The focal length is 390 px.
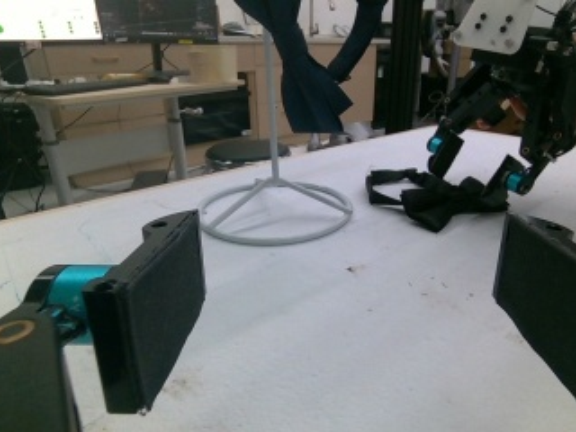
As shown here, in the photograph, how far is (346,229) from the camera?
313 mm

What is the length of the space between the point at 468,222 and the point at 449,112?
0.10m

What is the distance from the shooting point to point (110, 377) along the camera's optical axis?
73 millimetres

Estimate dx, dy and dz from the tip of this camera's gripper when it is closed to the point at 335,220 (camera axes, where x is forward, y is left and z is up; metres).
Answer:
(0.215, -0.024, 0.004)

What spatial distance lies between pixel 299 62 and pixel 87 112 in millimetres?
2475

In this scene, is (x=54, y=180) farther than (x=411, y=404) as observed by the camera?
Yes

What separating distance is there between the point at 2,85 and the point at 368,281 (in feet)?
5.50

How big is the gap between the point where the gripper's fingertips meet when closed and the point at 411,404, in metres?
0.09

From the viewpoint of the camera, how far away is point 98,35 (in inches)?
62.91

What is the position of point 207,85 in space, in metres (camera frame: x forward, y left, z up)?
(1.592, 0.320, 0.525)

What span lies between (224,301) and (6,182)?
271.2cm

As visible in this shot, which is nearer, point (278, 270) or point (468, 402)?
point (468, 402)

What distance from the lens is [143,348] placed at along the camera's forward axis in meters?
0.07

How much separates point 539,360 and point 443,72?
3.68 meters

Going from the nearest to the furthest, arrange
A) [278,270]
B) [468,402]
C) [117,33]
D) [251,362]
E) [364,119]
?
[468,402] → [251,362] → [278,270] → [117,33] → [364,119]

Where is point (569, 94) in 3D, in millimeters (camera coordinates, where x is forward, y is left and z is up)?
(265, -201, 87)

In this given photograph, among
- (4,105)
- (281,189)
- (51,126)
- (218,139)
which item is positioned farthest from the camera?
(218,139)

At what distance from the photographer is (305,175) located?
44.5 cm

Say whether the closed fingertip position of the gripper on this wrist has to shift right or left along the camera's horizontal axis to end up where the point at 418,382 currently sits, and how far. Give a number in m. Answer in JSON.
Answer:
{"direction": "right", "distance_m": 0.041}

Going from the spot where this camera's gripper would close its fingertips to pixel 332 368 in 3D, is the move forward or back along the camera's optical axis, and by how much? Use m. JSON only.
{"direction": "forward", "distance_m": 0.065}

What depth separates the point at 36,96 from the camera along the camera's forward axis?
4.198ft

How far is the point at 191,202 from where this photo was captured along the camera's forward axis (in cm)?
37.6

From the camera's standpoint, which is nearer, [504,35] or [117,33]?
[504,35]

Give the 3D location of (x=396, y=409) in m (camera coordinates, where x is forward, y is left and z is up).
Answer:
(0.156, -0.044, -0.079)

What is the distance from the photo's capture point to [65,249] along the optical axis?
0.30m

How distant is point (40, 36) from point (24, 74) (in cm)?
17.1

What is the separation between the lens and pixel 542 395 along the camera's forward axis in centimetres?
15.8
